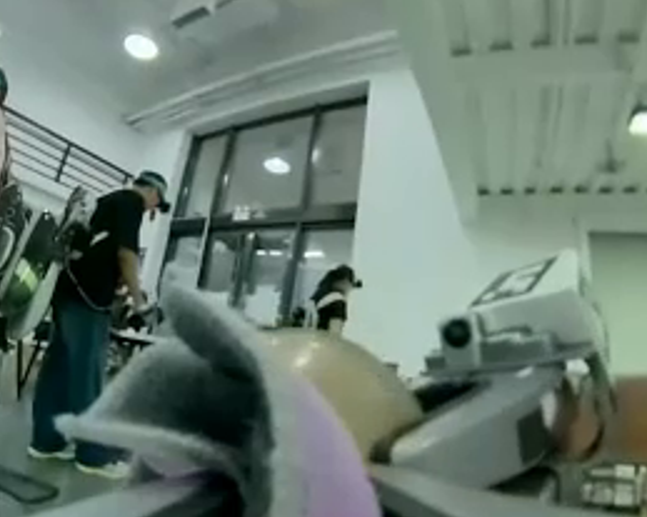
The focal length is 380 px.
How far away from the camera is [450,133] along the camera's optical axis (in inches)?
97.83

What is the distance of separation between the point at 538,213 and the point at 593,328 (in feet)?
12.412

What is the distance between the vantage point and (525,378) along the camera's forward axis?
0.568ft

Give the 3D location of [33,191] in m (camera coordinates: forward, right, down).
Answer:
(4.533, -4.163, -1.044)

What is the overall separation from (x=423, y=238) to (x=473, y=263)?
56.5 centimetres

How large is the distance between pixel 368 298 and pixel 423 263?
659 millimetres

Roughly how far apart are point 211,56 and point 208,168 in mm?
1823

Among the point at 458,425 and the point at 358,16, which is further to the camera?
the point at 358,16

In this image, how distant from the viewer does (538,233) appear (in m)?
3.375

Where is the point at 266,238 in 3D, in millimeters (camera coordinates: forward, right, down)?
(5159, -786, -282)

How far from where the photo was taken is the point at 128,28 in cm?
493.5

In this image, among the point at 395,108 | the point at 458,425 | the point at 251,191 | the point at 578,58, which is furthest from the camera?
the point at 251,191

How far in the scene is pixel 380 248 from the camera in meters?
3.998

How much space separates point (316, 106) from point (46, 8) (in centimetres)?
437.2

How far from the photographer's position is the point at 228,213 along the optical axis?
554.6cm

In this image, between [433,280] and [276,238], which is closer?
[433,280]

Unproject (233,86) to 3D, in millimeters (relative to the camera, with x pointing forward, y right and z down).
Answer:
(5366, -1318, -2635)

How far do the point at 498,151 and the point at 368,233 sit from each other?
161.4 cm

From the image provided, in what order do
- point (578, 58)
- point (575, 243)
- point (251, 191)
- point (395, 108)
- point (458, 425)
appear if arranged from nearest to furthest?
point (458, 425), point (578, 58), point (575, 243), point (395, 108), point (251, 191)

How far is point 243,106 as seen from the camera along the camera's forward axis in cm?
549.6

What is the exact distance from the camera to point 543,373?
0.172 meters

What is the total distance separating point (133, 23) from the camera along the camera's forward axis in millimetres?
4861

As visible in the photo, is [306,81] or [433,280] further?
[306,81]
